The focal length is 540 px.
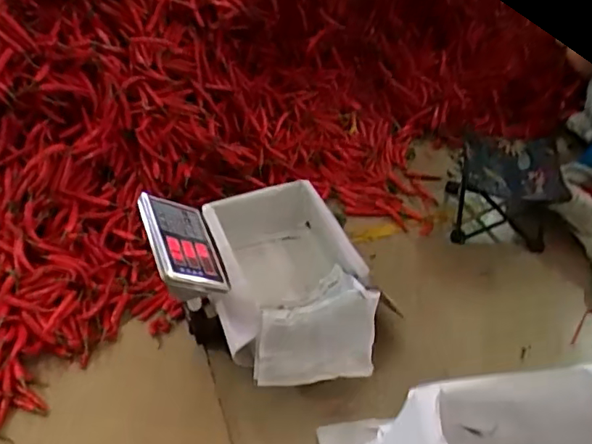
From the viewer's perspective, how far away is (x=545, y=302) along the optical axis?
138.6cm

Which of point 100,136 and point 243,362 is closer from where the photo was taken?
point 243,362

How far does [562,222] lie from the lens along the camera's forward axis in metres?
1.608

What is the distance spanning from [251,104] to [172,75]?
12.95 inches

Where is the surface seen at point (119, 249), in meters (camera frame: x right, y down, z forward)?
(-0.496, 0.076, 1.529)

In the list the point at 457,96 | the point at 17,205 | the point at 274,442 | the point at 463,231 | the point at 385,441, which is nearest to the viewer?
the point at 385,441

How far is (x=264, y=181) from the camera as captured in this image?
5.644 ft

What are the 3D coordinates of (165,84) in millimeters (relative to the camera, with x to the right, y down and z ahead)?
(-375, -393, 1559)

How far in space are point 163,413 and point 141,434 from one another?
64mm

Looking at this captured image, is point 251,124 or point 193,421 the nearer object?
point 193,421

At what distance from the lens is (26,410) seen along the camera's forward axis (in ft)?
3.944

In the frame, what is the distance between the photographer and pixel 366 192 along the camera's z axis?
1.718 meters

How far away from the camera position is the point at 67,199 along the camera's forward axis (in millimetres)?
1472

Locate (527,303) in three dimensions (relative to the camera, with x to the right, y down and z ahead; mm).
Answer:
(594, 209, 1396)

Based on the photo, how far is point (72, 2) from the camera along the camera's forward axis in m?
1.446

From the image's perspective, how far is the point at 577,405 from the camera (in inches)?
26.67

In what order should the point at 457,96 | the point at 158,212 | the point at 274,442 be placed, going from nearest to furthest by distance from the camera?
the point at 158,212
the point at 274,442
the point at 457,96

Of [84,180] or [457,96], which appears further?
[457,96]

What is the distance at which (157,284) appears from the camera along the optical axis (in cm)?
143.9

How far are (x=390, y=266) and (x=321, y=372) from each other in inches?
19.60

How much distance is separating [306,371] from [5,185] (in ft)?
3.086

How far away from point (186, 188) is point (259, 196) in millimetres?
331

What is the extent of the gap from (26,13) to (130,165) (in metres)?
0.469
